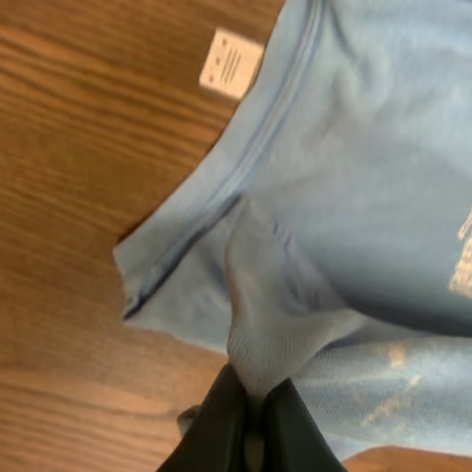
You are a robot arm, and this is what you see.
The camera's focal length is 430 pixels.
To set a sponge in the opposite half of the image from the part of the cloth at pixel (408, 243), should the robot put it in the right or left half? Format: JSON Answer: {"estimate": "left"}
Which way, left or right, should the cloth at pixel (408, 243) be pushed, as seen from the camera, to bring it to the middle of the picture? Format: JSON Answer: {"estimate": "left"}
